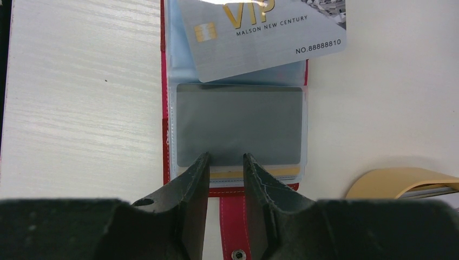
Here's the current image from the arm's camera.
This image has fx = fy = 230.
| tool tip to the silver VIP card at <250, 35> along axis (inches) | 1.8 |
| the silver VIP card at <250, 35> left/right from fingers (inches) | 0.6 right |
